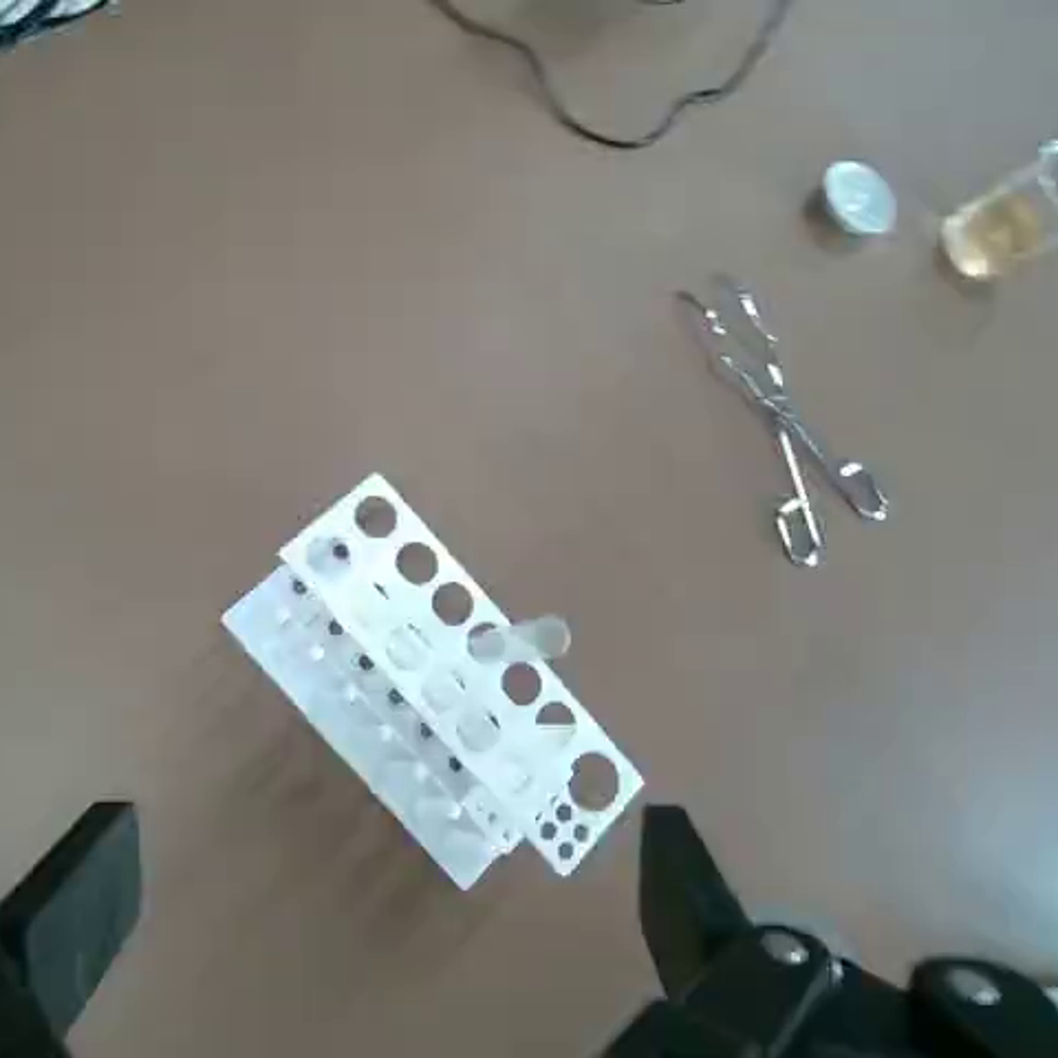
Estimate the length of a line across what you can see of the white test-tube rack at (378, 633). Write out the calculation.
Actual size ≈ 22.0 cm
Edges: (306, 529), (592, 844)
Apparent size = sqrt((592 - 306)^2 + (844 - 529)^2) = 425 px
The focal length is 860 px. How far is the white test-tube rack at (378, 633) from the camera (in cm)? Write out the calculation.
Distance = focal length * actual size / apparent size = 860 * 22.0 / 425 = 44.5 cm
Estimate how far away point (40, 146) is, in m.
0.54
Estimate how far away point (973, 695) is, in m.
0.67
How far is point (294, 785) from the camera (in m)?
0.49
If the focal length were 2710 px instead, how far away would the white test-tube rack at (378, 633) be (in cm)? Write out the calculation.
Distance = focal length * actual size / apparent size = 2710 * 22.0 / 425 = 140.3 cm
